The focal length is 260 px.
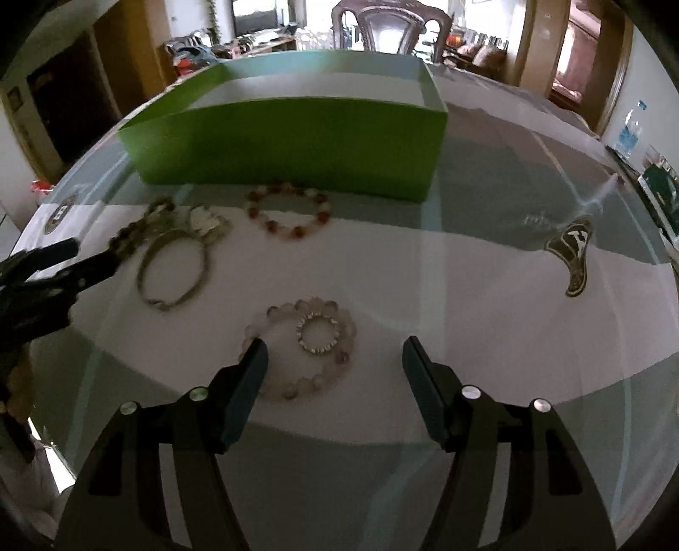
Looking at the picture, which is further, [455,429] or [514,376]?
[514,376]

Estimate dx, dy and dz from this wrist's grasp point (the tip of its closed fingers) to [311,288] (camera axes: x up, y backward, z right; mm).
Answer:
(30, -17, -15)

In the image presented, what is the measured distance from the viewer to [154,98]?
438 millimetres

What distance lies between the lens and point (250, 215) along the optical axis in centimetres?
17.7

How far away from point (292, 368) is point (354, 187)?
0.128 meters

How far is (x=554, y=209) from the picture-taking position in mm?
186

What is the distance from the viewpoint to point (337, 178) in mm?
176

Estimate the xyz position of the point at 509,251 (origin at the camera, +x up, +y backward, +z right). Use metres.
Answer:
(0.018, -0.158, 0.125)

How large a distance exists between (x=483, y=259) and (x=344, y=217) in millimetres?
99

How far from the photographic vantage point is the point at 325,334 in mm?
132

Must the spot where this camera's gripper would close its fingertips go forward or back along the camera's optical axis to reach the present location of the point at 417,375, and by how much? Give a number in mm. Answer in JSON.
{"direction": "back", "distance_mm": 33}

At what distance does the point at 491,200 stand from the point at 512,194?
0.034 meters

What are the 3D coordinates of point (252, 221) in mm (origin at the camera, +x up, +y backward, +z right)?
(38, -175, -59)

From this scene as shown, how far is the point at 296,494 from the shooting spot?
88 mm

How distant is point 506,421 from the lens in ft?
0.204

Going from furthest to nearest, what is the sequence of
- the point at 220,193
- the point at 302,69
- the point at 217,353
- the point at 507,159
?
the point at 302,69, the point at 507,159, the point at 220,193, the point at 217,353

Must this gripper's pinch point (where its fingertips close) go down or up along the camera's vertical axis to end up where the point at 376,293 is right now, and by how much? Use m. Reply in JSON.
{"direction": "up", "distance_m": 0.027}

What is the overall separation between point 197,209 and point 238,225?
0.035 meters

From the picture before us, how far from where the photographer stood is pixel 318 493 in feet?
0.289

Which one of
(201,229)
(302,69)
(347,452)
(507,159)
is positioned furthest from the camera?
(302,69)

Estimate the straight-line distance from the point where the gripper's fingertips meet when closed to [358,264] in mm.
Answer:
51

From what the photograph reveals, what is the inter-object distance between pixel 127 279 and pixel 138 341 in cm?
5.7

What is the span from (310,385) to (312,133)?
0.476 ft

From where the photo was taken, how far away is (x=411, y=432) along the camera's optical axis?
103 mm

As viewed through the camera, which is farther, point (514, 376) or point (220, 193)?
point (220, 193)

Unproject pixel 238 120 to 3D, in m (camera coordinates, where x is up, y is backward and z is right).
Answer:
(0.103, -0.143, -0.065)

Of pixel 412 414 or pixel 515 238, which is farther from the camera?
pixel 515 238
